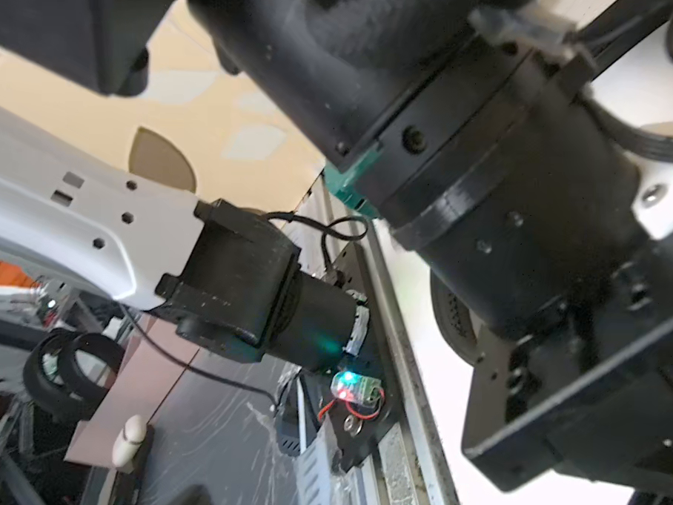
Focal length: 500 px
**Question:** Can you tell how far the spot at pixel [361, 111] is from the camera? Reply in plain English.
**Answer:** I'd estimate 0.114 metres.

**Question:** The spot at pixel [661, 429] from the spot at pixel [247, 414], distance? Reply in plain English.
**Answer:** About 0.470 metres, straight-line.

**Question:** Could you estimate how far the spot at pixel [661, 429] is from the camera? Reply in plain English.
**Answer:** Approximately 0.092 metres.

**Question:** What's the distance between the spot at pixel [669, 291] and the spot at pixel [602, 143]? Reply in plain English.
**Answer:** Close to 0.036 metres.

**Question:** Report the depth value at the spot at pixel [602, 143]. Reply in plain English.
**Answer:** Depth: 0.105 metres.

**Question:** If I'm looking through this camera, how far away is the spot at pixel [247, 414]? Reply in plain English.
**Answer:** The spot at pixel [247, 414] sits about 0.524 metres away.

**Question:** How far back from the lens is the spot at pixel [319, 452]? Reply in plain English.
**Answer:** About 0.380 metres from the camera.

